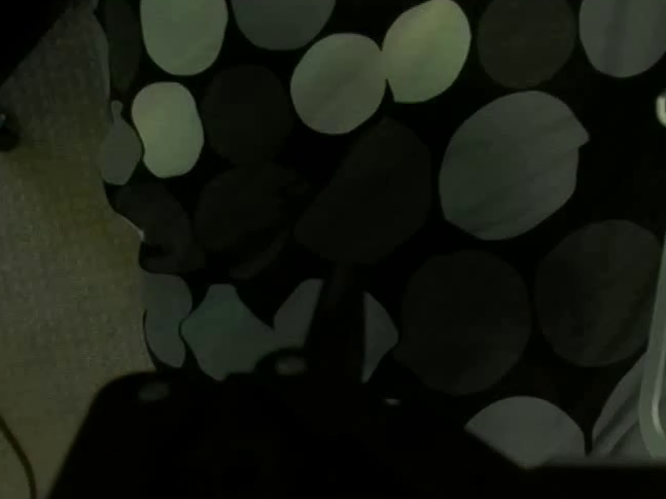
Input: Could you check if the spot at pixel x=14, y=270 is closer to the camera than 200 cm?
Output: yes
Input: I want to know how far the spot at pixel x=602, y=223 is from the camera. (Unit: cm)
Output: 39.6 cm
Input: What's the depth of the spot at pixel x=138, y=113 in this frame in cm?
Output: 43.8 cm
Input: Can you tell if the spot at pixel x=471, y=221 is closer to the camera than the spot at pixel x=113, y=152?
Output: yes
Input: What's the depth to the spot at pixel x=219, y=206 in cm?
Output: 43.9 cm
